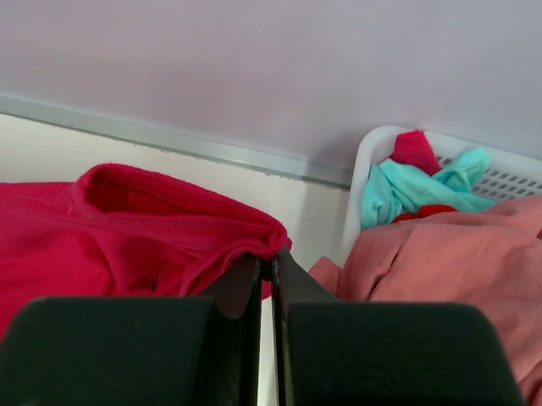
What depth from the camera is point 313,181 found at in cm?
41.2

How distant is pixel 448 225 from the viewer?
0.749 feet

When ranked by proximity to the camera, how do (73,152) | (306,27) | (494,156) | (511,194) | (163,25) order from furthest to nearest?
(73,152) → (511,194) → (494,156) → (163,25) → (306,27)

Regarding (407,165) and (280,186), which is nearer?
(407,165)

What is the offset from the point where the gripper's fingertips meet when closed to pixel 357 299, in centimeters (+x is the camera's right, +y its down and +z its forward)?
(6.0, 4.7, 7.2)

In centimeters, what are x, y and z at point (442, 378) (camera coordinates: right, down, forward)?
(1.5, 1.6, 2.9)

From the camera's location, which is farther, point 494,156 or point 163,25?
point 494,156

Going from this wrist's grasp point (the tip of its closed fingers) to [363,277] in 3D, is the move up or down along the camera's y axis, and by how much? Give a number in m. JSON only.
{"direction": "down", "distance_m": 0.033}

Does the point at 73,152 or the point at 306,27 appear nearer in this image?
the point at 306,27

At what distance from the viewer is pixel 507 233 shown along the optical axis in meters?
0.224

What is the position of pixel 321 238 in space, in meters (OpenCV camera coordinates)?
(0.057, 0.042, 0.382)

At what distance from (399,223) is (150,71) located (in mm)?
265

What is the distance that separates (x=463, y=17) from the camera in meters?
0.212

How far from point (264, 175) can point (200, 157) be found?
0.082m

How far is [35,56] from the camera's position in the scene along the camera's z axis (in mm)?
327

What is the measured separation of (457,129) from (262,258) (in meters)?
0.282

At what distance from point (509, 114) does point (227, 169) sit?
0.941ft

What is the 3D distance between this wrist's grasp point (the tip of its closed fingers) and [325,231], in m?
0.246

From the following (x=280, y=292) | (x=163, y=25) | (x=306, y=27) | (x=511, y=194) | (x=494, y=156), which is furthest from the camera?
(x=511, y=194)

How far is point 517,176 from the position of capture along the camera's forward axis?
0.335 metres

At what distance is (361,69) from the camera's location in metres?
0.267

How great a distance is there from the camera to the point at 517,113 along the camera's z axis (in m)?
0.281

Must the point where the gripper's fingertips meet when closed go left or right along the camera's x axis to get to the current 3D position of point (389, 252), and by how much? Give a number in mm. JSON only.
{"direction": "right", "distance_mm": 81}

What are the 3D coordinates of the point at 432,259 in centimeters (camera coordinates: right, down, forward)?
(10.4, 3.7, 21.4)

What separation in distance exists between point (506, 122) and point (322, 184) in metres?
0.194

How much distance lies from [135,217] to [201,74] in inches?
8.29

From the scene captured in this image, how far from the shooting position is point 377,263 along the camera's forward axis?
0.222m
